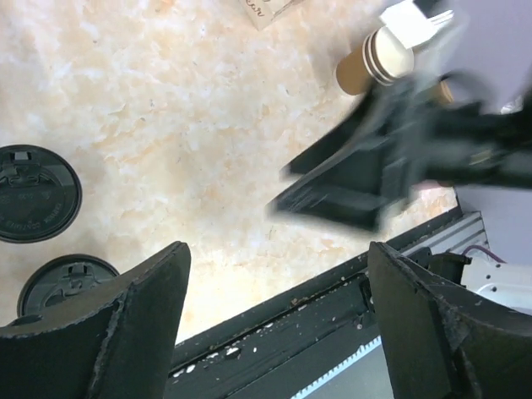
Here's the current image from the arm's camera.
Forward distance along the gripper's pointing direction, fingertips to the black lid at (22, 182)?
138 mm
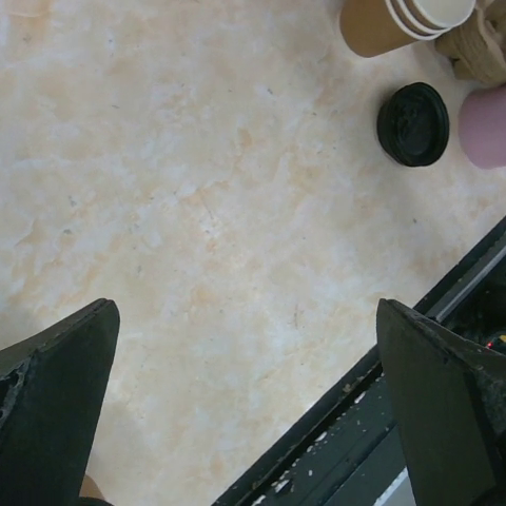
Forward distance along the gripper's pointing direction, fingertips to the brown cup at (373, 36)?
375 mm
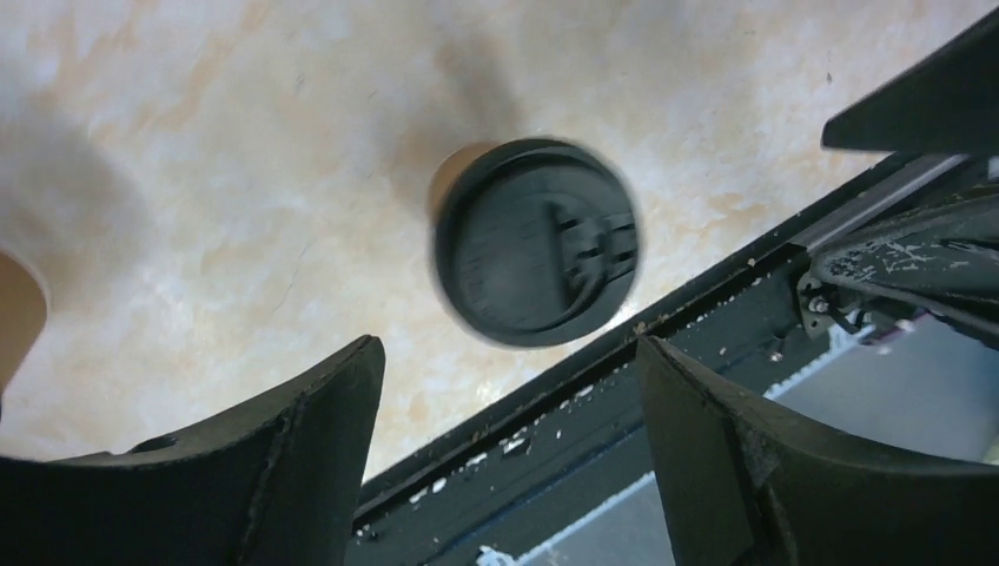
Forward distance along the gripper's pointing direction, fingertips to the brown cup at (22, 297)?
53 mm
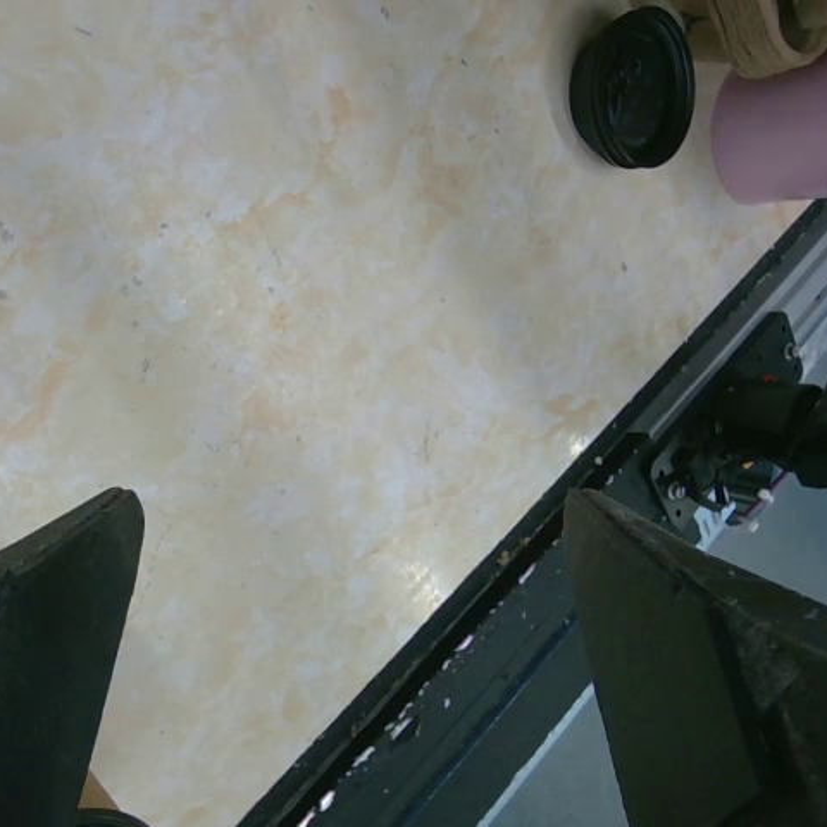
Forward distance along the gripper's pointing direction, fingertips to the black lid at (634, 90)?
373 mm
